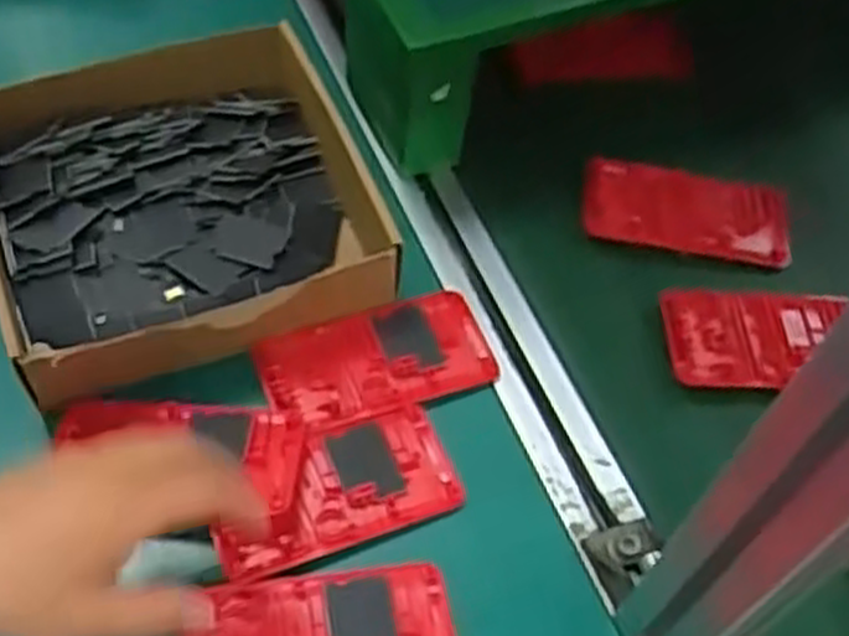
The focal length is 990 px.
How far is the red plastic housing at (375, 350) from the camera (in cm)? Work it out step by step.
Edge pixels: (264, 393), (482, 332)
True span ≈ 11.8 cm
Apparent span = √((482 − 264)² + (393 − 332)²) = 226 px
Depth = focal length × true span / apparent span = 990 × 11.8 / 226 = 51.7 cm
